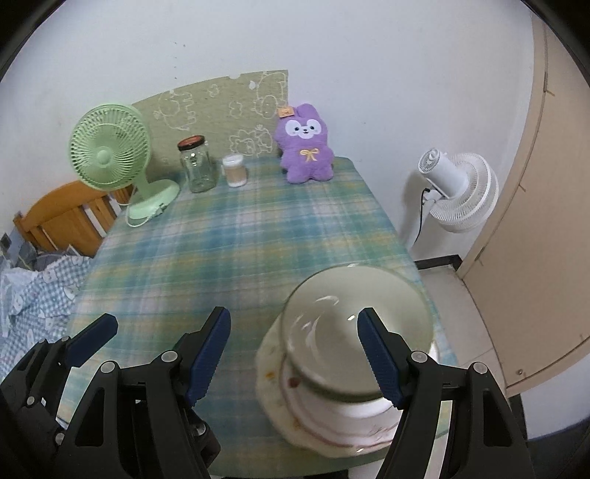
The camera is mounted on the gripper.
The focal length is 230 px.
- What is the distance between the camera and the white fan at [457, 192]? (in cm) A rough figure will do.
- 54cm
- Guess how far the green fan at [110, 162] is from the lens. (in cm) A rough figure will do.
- 33cm
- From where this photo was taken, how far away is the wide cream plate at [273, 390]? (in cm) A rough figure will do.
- 21cm
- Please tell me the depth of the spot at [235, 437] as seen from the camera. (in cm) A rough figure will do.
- 20cm
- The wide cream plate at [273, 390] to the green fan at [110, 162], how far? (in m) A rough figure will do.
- 0.51m
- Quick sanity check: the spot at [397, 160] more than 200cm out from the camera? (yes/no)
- No
